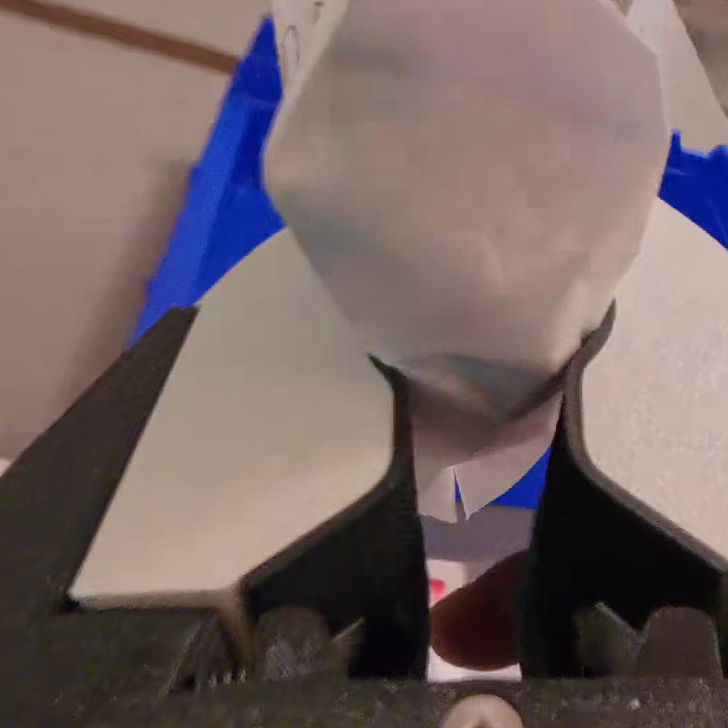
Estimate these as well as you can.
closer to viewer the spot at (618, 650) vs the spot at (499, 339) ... spot at (499, 339)
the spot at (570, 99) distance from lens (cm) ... 6
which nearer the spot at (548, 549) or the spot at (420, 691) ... spot at (420, 691)
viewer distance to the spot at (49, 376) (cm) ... 35
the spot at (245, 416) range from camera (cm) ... 8
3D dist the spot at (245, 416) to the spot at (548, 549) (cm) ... 4
